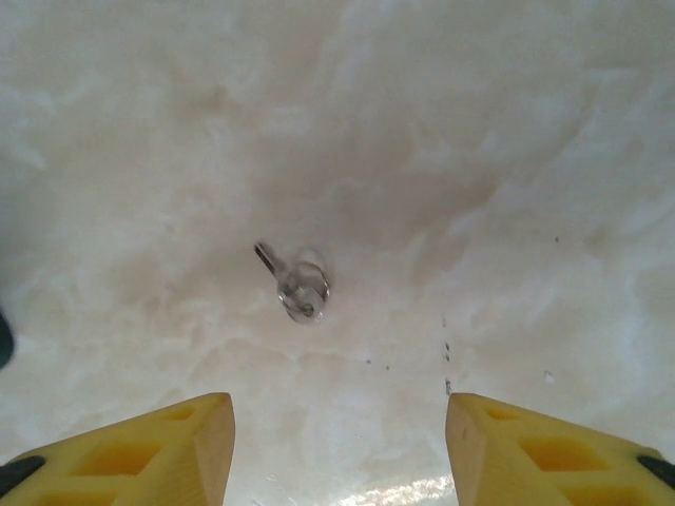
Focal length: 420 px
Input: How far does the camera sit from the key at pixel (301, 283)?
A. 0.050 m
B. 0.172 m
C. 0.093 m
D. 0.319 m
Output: B. 0.172 m
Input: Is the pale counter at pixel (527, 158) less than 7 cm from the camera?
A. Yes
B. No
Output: B. No
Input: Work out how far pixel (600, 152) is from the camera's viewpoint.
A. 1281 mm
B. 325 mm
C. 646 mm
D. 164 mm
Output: D. 164 mm
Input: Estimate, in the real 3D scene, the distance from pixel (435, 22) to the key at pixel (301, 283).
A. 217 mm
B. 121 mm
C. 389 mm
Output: B. 121 mm
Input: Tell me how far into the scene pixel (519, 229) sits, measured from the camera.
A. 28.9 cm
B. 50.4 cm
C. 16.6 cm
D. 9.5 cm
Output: C. 16.6 cm
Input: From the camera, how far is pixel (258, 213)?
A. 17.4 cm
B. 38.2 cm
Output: A. 17.4 cm
